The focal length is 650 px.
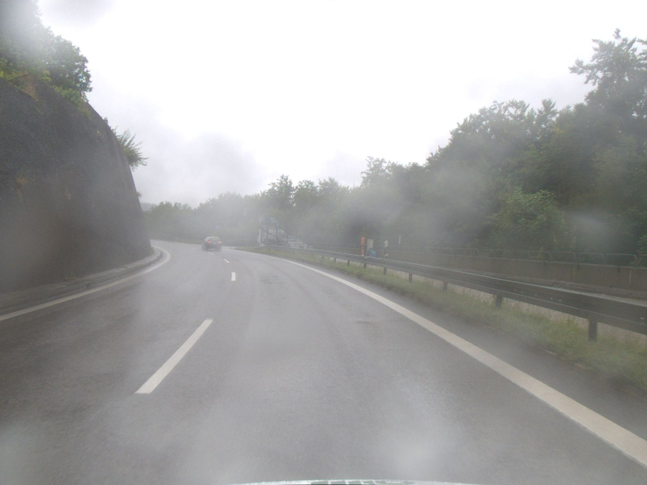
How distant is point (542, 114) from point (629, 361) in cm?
5894

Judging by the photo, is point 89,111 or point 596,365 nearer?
point 596,365

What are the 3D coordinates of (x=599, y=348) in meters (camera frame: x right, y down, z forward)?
(3.40, 1.25, 8.01)

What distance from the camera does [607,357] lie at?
7359 mm

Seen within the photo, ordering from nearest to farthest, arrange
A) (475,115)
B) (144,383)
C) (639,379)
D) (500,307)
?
(639,379) → (144,383) → (500,307) → (475,115)

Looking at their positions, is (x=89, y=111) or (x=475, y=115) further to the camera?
(x=475, y=115)

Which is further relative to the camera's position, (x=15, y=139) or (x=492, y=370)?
(x=15, y=139)

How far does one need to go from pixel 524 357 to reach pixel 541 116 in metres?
57.6

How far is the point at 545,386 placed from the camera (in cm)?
684

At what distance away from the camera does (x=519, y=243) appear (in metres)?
35.7

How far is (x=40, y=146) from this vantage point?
73.3 ft

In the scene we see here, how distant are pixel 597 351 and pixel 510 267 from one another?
966 inches

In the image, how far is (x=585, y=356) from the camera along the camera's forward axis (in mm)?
7836

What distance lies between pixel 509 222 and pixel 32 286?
25492 mm

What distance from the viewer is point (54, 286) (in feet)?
63.6

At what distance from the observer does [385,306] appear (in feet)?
50.0

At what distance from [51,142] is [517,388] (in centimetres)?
2140

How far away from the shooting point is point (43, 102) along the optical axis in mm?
24278

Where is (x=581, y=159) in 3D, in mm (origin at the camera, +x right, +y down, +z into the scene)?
(18329, -5628, 46211)

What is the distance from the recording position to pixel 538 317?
11041 millimetres

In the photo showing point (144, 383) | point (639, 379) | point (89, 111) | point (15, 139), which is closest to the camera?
point (639, 379)

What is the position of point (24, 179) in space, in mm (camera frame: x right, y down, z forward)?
(-8877, -1773, 19437)

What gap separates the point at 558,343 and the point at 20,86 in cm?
2202
